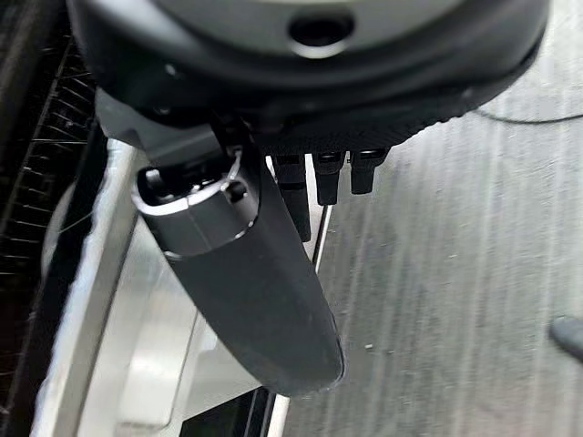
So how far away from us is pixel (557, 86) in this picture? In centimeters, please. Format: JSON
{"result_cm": 53.5}
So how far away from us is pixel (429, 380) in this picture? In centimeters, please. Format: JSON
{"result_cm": 50.6}
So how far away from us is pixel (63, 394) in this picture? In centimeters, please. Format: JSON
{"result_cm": 10.3}
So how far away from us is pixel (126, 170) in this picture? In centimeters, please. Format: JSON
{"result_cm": 10.8}
